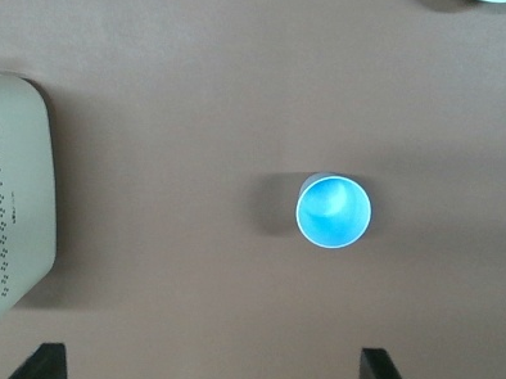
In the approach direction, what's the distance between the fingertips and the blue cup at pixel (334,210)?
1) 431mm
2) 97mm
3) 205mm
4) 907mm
1) 431mm
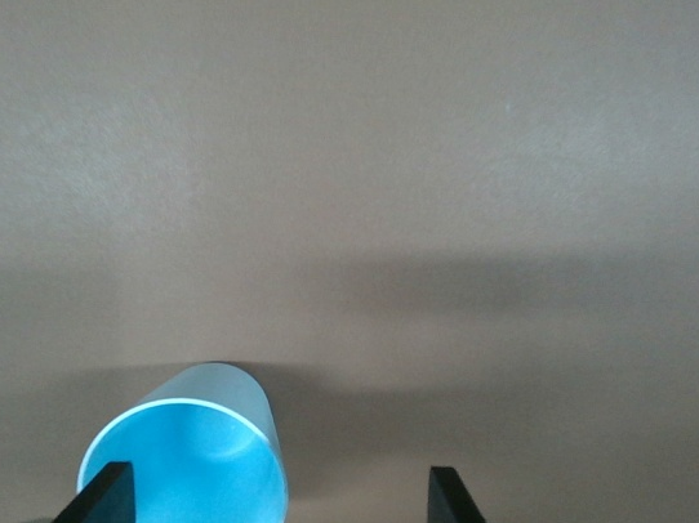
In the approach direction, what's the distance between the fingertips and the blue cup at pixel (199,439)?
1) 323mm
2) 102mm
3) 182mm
2) 102mm
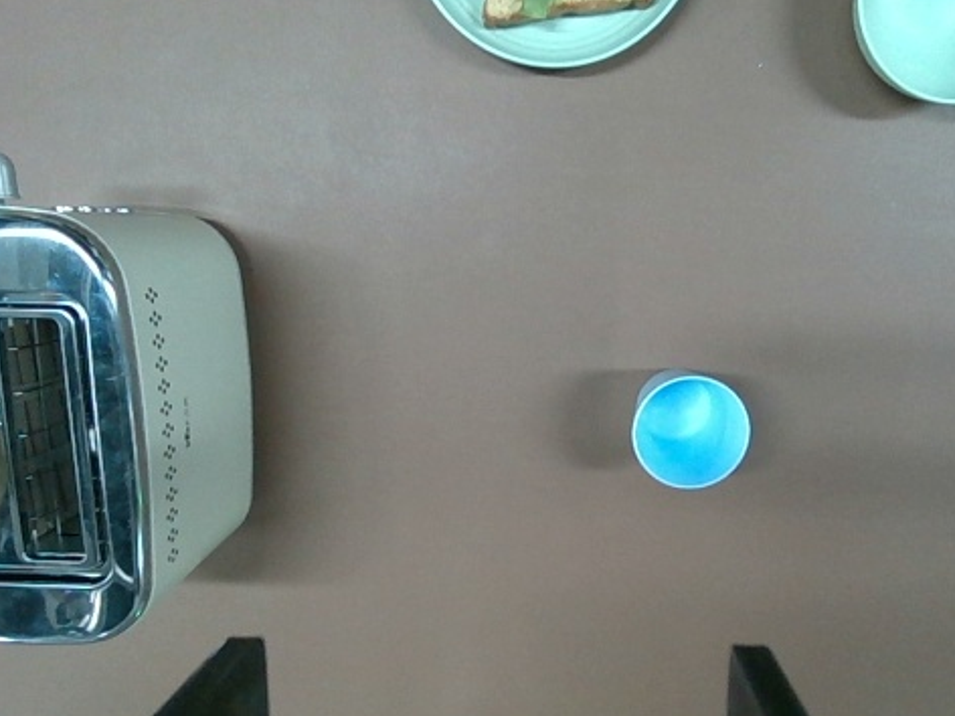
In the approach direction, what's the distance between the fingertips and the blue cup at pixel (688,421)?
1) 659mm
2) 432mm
2) 432mm
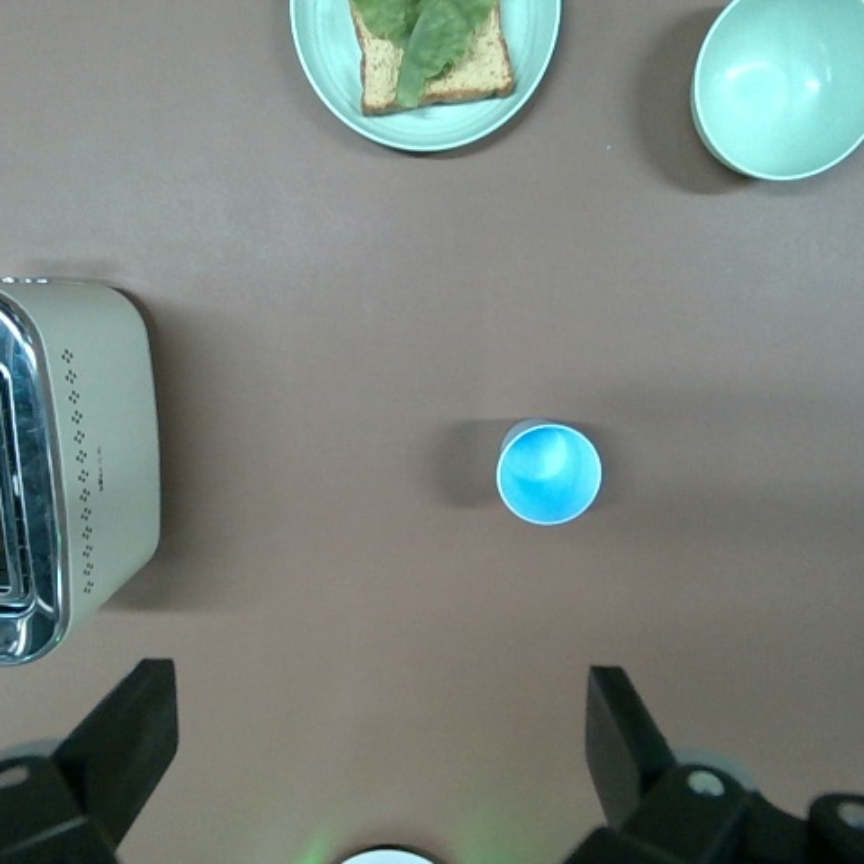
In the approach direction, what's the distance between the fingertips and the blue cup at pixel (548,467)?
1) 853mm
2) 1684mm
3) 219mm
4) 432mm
4) 432mm
